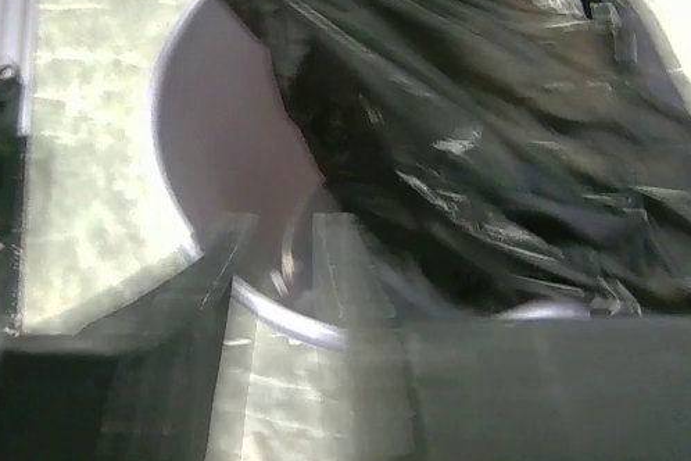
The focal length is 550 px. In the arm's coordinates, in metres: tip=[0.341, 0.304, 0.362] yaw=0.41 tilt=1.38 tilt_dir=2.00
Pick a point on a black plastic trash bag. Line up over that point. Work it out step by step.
Black plastic trash bag: pixel (496, 118)
Where the gripper would land: (351, 384)
Error right in the picture ≈ 0.073 m
Error up in the picture ≈ 0.060 m
Picture right, in the arm's axes = (cos(yaw), sin(yaw)) = (cos(0.41), sin(0.41)) = (0.917, 0.399)
Picture up, in the arm's axes = (-sin(yaw), cos(yaw)) = (-0.399, 0.917)
Move = error right × picture right + error up × picture up = 0.073 × (0.917, 0.399) + 0.060 × (-0.399, 0.917) = (0.043, 0.084) m
Target = tip + move = (0.341, 0.304) + (0.043, 0.084) = (0.384, 0.388) m
Length of the move = √(0.043² + 0.084²) = 0.094 m
Lined up before moving (within 0.02 m)? 0.094 ≥ 0.02, so no
